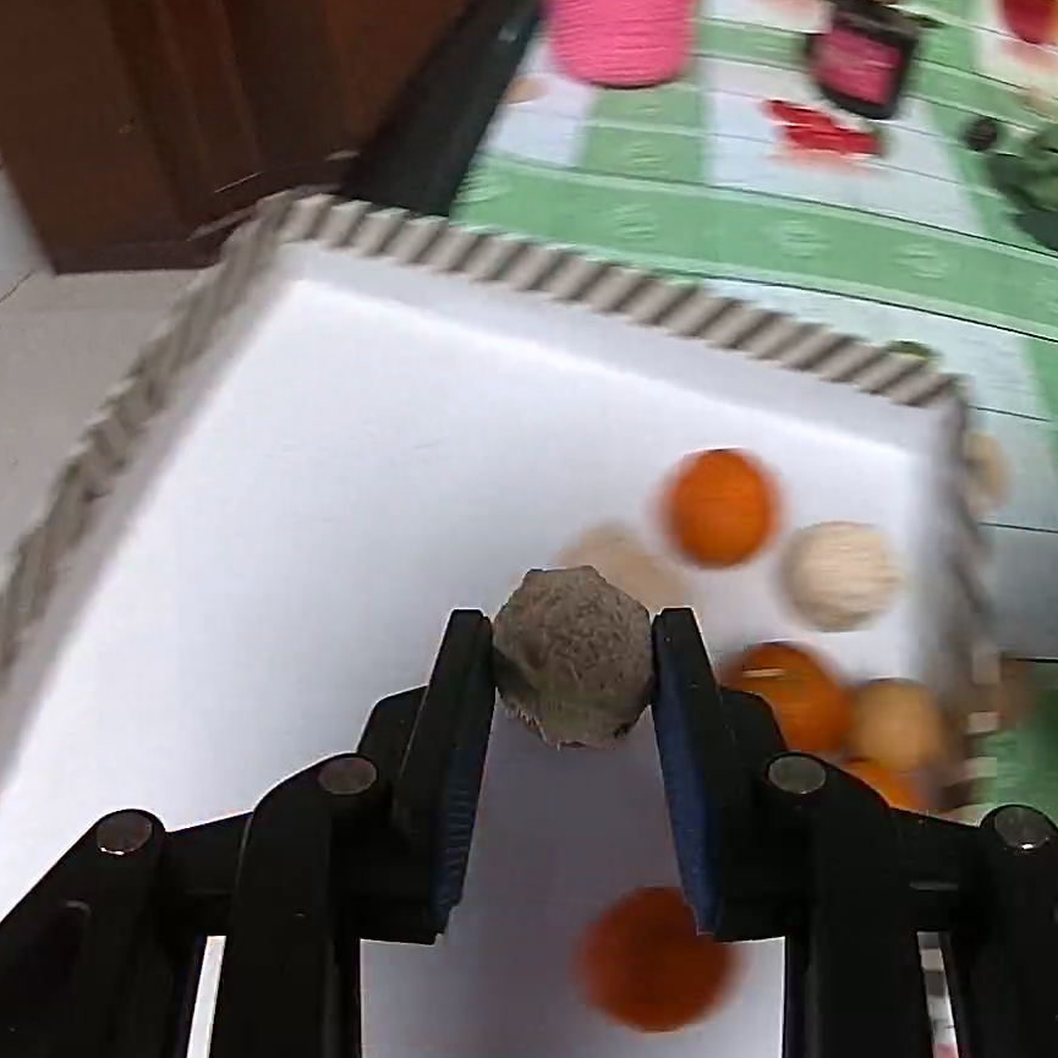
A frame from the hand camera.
(1) Which lies at a shorter distance from the camera: the rough grey-brown fruit or the white tray?
Solution: The rough grey-brown fruit.
(2) Determine whether the rough grey-brown fruit is narrower than 40mm. Reply YES or NO.
Solution: YES.
